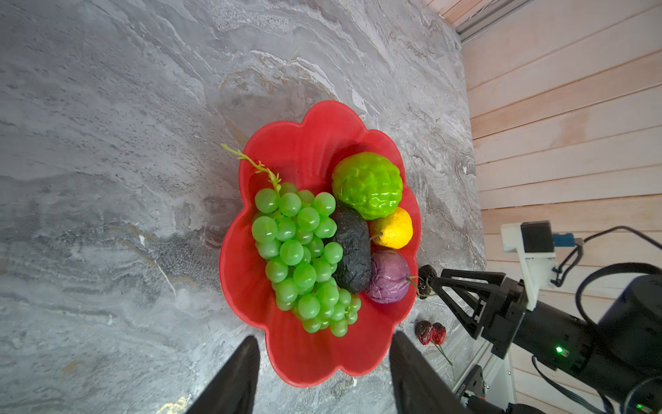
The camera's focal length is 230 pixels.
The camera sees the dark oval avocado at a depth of 22.7 cm.
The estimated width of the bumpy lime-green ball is 7.4 cm.
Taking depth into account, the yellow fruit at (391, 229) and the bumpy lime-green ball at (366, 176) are 7.0 cm apart.
